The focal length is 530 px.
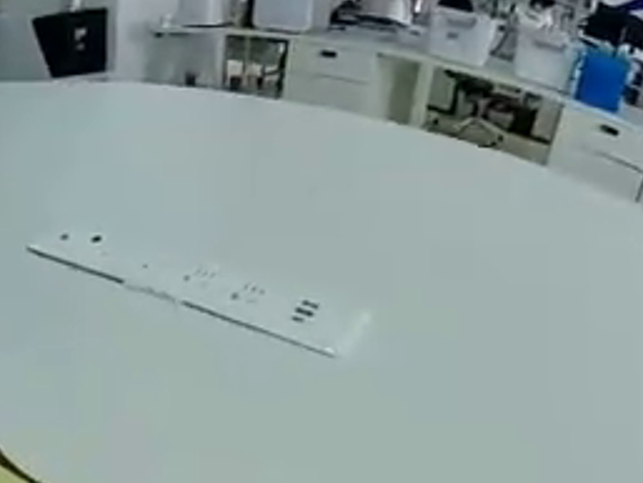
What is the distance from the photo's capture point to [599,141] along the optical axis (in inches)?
72.54

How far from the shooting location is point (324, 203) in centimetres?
52.5

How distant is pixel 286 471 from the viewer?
232 millimetres

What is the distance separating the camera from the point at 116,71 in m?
2.45

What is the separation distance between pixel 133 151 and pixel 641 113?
250.3 cm

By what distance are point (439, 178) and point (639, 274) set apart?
264 mm

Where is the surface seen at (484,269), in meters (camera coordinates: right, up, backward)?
(0.141, -0.020, -0.446)

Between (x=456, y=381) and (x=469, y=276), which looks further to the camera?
(x=469, y=276)

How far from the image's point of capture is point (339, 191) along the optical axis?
55.8 centimetres

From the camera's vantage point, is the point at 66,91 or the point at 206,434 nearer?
the point at 206,434

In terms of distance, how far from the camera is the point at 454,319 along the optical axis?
1.204ft

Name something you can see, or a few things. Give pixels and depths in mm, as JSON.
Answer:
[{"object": "strip", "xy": [193, 289], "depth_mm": 367}]

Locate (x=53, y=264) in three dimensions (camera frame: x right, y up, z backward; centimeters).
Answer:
(-21.4, -0.7, -38.8)

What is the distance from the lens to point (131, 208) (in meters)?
0.48

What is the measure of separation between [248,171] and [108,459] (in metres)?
0.41

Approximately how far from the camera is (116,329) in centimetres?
31.9

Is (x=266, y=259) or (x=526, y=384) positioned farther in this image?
(x=266, y=259)

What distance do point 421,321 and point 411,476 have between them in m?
0.14
